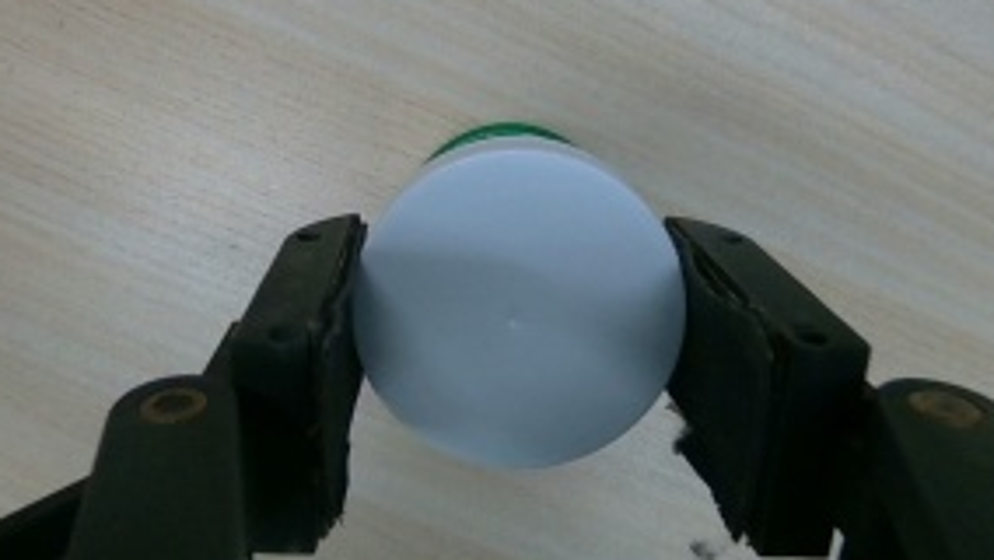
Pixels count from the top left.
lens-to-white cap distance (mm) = 88
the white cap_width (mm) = 39
